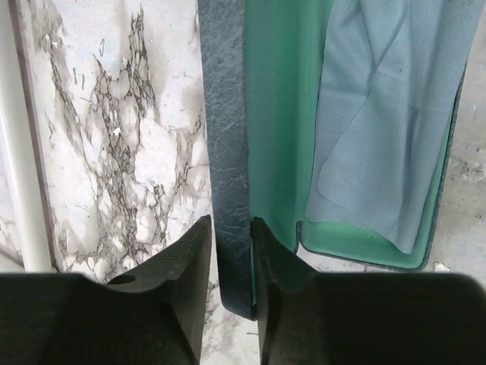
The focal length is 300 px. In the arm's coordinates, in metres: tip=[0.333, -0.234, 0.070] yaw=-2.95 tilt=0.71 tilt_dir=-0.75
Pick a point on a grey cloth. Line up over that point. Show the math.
Grey cloth: at (396, 53)
Where the gripper would land: (272, 192)
Offset right in the image ≈ 0.062 m
Offset up in the image ≈ 0.080 m
Image right, in the arm's axes = (cos(yaw), sin(yaw)) = (cos(-2.95), sin(-2.95)) = (-0.982, -0.190)
Image up, in the arm's axes = (-sin(yaw), cos(yaw)) = (0.190, -0.982)
Move = offset right × image right + offset up × image up = 0.062 × (-0.982, -0.190) + 0.080 × (0.190, -0.982) = (-0.046, -0.090) m
Goal = tip + move = (0.333, -0.234) + (-0.046, -0.090) = (0.287, -0.324) m
Distance to move = √((-0.046)² + (-0.090)²) = 0.101 m
Lined up before moving (within 0.02 m)? 0.101 ≥ 0.02, so no
